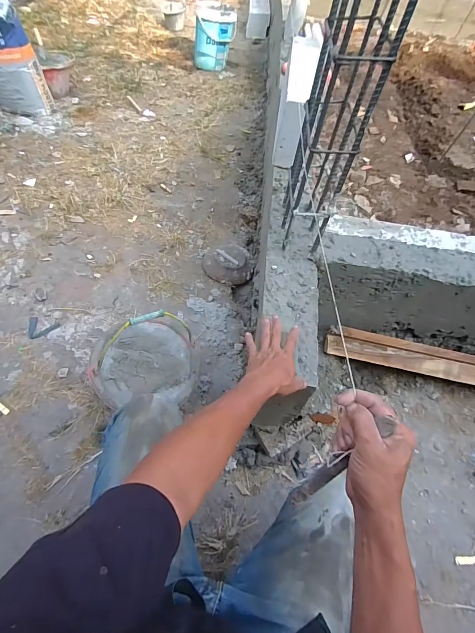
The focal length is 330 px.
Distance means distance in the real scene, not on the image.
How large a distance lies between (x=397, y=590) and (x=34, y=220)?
1.520 m

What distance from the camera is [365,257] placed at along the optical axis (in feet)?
2.961

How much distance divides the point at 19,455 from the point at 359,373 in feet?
3.308

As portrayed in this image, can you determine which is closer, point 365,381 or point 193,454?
point 193,454

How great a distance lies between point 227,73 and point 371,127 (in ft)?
3.919

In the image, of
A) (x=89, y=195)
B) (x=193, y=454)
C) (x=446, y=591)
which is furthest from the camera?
(x=89, y=195)

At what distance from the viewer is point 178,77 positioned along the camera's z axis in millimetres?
2230

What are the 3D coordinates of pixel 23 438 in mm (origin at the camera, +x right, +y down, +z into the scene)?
(-551, 315, 807)

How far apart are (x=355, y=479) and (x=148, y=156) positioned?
1.747 meters

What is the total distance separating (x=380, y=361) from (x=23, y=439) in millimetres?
1024

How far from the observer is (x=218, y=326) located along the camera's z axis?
45.34 inches

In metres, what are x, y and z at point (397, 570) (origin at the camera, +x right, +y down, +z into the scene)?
(0.157, 0.253, 0.350)

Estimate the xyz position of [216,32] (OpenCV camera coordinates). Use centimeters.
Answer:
(-14.8, -191.3, 219.4)

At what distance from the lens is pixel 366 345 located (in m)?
1.027

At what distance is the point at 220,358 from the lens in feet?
3.548

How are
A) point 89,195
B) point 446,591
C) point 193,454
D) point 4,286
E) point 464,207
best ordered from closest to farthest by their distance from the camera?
point 193,454 → point 446,591 → point 4,286 → point 89,195 → point 464,207

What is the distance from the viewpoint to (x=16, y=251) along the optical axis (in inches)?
46.37

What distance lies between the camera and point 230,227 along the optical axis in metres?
1.478

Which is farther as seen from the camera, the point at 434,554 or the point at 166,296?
the point at 166,296

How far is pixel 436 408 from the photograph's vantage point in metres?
1.094

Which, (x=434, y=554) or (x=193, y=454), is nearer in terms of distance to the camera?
(x=193, y=454)

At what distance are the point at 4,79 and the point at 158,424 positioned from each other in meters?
2.038

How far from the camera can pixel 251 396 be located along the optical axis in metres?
0.487
